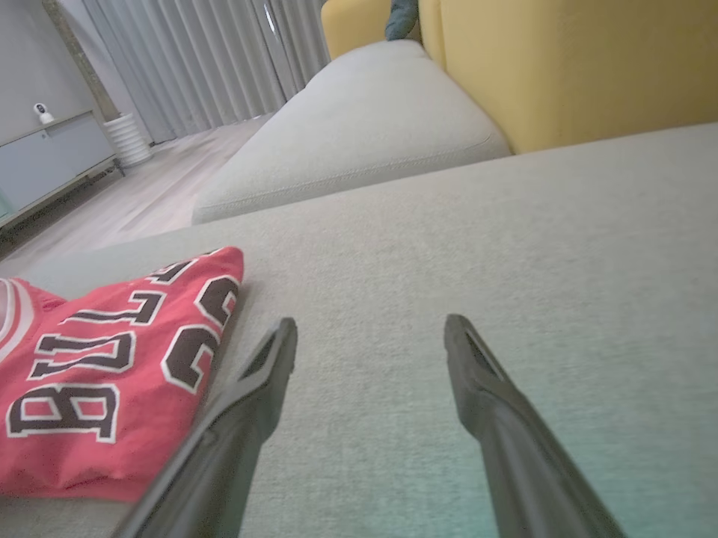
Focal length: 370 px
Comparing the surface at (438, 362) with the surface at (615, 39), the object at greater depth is the surface at (615, 39).
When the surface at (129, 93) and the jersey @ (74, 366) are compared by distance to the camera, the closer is the jersey @ (74, 366).
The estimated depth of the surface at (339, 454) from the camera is 14.7 cm.
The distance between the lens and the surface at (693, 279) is 17.3 cm.
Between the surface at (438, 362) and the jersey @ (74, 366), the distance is 17.9 cm.
